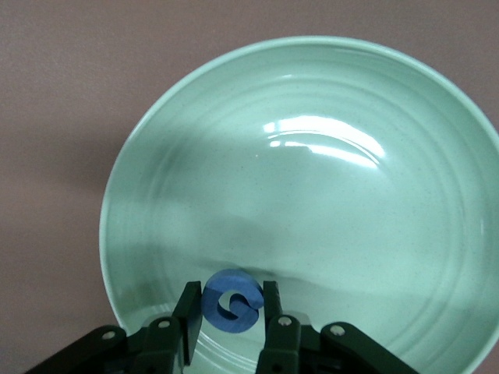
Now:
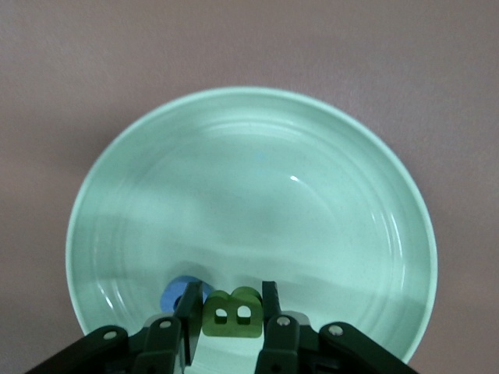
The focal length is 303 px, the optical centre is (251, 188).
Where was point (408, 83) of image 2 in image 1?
[474, 27]
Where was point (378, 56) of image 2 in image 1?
out of view
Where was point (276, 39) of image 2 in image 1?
out of view
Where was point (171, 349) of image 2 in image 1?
on the gripper
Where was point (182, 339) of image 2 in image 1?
on the gripper
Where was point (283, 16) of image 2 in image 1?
out of view
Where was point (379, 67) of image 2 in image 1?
[439, 12]
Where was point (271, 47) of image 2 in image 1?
out of view
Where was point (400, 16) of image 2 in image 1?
out of view
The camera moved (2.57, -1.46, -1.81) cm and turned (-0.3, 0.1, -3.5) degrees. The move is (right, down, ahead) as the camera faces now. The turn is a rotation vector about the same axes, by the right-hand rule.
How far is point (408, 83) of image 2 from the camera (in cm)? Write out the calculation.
Match in image 1: (474, 27)
Lens distortion: small
Corrected for the turn = (474, 27) rotated by (0.3, -0.1, 3.5) degrees = (483, 39)
Disparity in x = 483 - 408 = 75 px
Pixels from centre = 483 - 251 = 232 px
Depth = (focal length · move right - pixels from centre · move ahead) / disparity = (303 · 2.57 - 232 · (-1.81)) / 75 = (778.71 - (-419.92)) / 75 = 1198.63 / 75 = 16.0 cm
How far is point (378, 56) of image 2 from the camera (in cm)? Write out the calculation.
Match in image 1: out of view, so can't triangulate
Depth ≈ 15.9 cm
